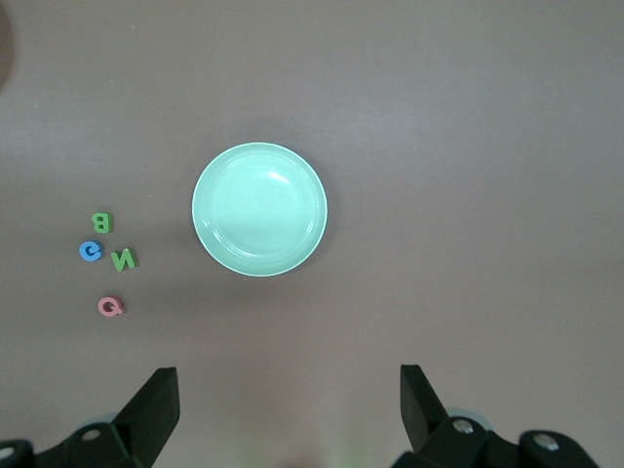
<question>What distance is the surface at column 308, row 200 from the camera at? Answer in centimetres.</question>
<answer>57.4 cm</answer>
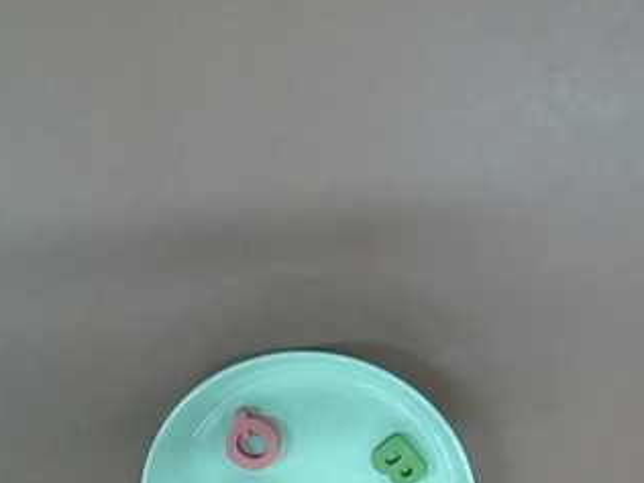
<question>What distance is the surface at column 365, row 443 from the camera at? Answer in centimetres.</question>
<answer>46.9 cm</answer>
